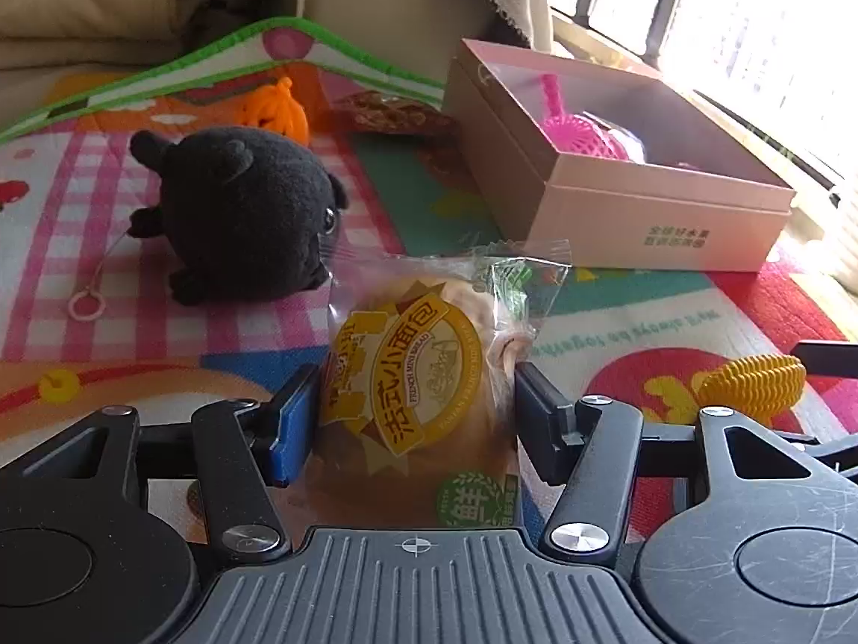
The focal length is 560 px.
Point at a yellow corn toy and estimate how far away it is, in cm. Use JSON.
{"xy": [758, 386], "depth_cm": 20.8}
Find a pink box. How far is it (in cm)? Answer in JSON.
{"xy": [721, 215], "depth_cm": 30.4}
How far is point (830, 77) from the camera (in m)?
1.774
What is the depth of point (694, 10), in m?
2.400
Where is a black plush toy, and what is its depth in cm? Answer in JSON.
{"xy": [248, 208], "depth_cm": 20.2}
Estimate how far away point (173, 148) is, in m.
0.216
